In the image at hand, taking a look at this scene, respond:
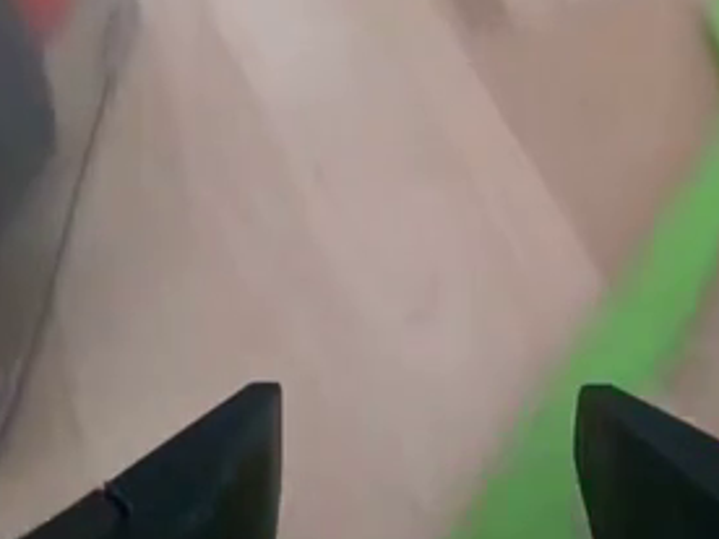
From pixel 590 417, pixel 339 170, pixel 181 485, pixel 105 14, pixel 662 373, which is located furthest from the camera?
pixel 105 14

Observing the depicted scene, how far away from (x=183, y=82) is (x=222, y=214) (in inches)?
1.45

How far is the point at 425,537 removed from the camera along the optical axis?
0.422ft

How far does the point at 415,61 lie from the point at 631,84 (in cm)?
4.4

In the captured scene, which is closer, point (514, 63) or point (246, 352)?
point (246, 352)

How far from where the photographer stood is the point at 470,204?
0.516 feet

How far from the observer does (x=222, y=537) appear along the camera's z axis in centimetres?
7.6

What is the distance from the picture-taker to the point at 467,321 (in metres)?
0.146

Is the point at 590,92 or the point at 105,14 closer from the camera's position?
the point at 590,92

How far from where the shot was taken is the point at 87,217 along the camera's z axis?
0.167 meters

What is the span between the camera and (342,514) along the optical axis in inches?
5.20

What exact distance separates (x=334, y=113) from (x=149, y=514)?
11.6 cm

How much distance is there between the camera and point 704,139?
0.158 m

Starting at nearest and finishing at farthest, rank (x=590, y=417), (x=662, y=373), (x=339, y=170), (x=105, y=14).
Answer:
(x=590, y=417)
(x=662, y=373)
(x=339, y=170)
(x=105, y=14)

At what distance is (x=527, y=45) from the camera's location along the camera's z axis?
0.573ft

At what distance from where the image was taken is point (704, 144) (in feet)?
0.516

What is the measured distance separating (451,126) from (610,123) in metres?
0.030

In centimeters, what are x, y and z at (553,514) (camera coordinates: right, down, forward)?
(2.9, 3.7, 12.7)

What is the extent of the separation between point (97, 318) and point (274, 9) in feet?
0.265

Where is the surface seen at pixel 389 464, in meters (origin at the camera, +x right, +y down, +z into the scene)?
(0.005, 0.031, 0.135)

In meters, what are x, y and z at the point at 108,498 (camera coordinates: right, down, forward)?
(-0.022, 0.020, 0.072)

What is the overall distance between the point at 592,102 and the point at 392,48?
1.71 inches

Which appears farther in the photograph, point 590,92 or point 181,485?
point 590,92
